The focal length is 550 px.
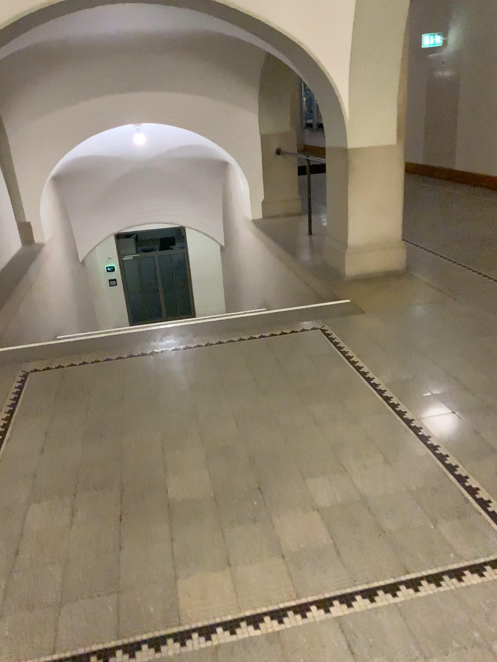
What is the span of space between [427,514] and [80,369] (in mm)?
2423

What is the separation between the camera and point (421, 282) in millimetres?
4785

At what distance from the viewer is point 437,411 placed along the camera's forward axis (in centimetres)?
283

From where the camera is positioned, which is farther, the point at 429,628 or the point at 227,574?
the point at 227,574

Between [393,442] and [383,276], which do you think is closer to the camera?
[393,442]

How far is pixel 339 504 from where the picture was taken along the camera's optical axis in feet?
7.38

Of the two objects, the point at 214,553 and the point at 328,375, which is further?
the point at 328,375

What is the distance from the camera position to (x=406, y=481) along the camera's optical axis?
7.72 feet

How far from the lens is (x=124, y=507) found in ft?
7.64

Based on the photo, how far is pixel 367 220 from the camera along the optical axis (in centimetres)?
499

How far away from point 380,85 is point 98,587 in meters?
4.24

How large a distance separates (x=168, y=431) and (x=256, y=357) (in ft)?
3.22

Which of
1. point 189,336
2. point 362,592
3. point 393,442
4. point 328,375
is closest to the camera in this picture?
point 362,592

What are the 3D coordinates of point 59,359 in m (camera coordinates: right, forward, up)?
(-1.31, 3.84, -0.25)

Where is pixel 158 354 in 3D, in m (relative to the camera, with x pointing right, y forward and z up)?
(-0.62, 3.81, -0.21)

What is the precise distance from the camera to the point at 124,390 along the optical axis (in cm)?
335

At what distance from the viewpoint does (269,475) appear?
8.07 ft

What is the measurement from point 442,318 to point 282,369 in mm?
1358

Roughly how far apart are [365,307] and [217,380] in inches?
59.4

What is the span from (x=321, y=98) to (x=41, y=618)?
433 centimetres

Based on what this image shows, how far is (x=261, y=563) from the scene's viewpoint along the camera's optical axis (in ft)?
6.53

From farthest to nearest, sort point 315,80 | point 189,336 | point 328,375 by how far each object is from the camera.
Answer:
point 315,80, point 189,336, point 328,375

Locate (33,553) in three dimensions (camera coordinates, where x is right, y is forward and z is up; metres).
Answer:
(-0.83, 2.12, -0.89)
